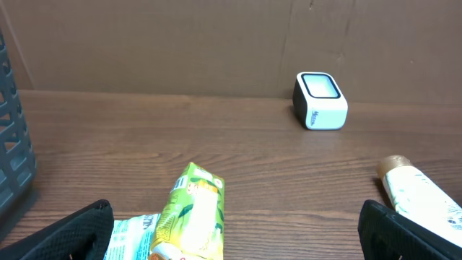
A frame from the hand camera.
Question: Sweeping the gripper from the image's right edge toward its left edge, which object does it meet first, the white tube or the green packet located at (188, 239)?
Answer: the white tube

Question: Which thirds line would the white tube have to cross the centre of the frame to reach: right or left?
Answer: left

